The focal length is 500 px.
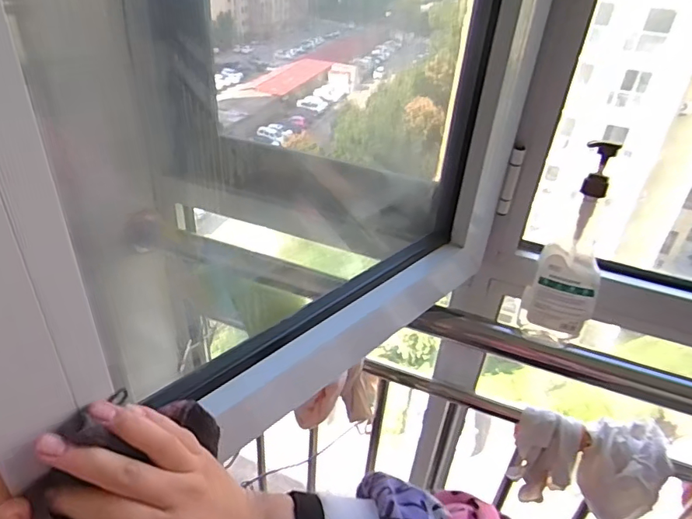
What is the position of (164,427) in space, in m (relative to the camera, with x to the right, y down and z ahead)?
(-0.120, 0.112, 0.331)

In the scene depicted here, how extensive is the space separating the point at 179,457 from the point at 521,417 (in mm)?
588

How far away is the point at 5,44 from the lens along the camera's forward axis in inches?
7.85

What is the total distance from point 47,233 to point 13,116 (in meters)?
0.058

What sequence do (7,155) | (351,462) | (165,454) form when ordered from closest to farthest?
(7,155), (165,454), (351,462)

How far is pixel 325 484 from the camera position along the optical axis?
110.2 cm

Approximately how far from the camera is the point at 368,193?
95.2 centimetres

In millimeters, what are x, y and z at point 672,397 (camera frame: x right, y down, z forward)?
(420, 177, 641)

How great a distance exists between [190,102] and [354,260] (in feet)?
1.320

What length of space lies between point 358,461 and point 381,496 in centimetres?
69.5

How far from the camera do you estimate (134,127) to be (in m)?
0.852

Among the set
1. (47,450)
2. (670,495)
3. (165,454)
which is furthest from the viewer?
(670,495)

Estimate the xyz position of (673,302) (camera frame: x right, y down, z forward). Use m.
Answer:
(0.423, 0.056, 0.644)

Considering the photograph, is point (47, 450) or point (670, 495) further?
point (670, 495)

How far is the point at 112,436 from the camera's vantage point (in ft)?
0.995

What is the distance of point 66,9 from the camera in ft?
2.341

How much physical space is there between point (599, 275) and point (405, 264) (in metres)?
0.261

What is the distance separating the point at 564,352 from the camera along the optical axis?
0.685 meters

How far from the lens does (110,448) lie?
30.1cm

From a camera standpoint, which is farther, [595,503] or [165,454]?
[595,503]

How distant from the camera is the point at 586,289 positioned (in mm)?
641

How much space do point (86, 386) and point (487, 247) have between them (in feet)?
1.818

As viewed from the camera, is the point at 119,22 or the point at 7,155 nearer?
the point at 7,155
